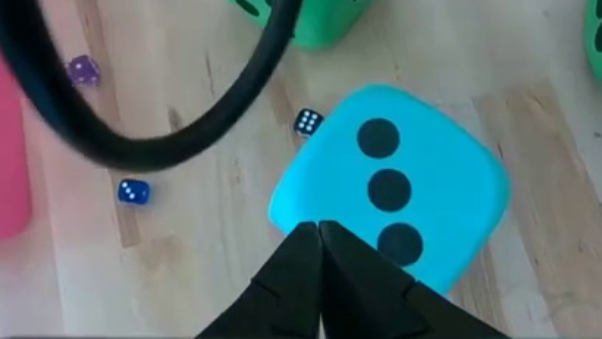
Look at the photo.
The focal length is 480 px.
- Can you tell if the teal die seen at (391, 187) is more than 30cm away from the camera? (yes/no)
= No.
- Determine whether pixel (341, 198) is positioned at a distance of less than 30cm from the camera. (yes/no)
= Yes.
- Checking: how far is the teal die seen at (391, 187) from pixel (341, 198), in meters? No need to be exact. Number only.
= 0.02
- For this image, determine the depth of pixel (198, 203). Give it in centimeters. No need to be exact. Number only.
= 28
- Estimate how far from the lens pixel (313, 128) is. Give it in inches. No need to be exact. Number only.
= 10
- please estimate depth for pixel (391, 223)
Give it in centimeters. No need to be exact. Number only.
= 19
